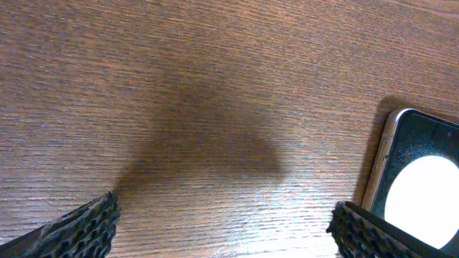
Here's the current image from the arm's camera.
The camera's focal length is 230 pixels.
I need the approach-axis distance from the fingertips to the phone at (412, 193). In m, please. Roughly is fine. That'd be 0.03 m.
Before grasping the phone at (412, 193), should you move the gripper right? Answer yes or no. yes
